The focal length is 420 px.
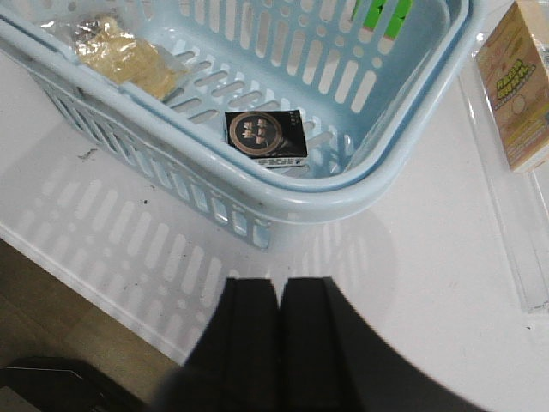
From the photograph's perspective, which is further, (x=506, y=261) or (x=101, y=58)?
(x=506, y=261)

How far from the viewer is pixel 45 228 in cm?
36.8

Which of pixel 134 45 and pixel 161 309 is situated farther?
pixel 134 45

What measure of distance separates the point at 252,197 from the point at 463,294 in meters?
0.270

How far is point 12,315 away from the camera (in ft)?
3.529

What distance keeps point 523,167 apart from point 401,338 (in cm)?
21.9

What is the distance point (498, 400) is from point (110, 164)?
0.393 metres

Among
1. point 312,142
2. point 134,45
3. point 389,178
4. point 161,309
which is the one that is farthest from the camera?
point 312,142

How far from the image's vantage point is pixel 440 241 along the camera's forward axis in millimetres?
401

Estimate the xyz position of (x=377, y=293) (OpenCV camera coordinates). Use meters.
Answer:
(0.093, 0.085, 0.374)

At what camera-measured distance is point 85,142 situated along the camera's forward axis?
0.408m

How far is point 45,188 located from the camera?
1.259ft

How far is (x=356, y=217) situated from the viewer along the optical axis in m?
0.405

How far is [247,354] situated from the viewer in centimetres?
8.1

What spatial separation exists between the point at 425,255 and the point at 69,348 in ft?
3.200

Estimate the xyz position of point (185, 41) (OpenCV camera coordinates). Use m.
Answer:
(-0.095, -0.170, 0.468)

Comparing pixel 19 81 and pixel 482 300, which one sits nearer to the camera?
pixel 482 300

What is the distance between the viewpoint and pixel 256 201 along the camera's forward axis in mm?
203

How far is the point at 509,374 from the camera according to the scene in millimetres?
354

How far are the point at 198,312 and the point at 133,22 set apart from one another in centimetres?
29.3

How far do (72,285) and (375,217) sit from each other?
10.81 inches

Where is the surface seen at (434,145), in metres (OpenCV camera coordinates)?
(0.172, -0.054, 0.450)

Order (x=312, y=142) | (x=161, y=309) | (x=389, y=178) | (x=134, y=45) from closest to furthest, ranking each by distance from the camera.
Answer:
(x=389, y=178) < (x=161, y=309) < (x=134, y=45) < (x=312, y=142)
